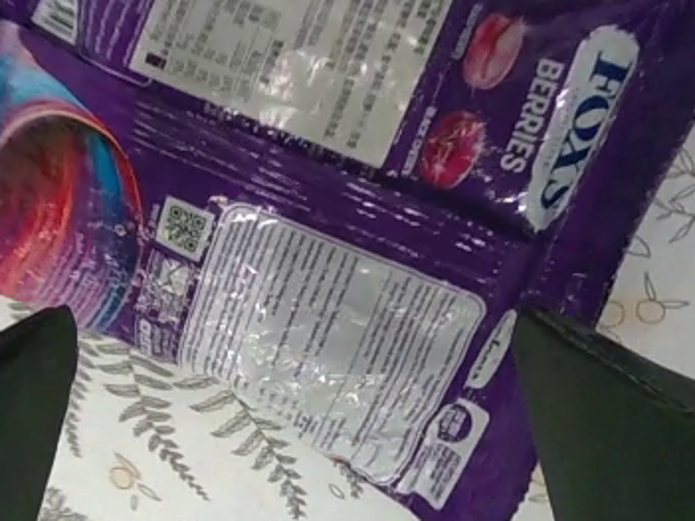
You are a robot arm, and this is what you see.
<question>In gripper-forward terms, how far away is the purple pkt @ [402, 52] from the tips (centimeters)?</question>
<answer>4.9</answer>
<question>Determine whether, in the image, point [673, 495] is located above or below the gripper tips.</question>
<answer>below</answer>
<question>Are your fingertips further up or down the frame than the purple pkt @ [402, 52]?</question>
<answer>down</answer>
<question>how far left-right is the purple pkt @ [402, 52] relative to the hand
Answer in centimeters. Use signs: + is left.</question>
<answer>-2.2</answer>
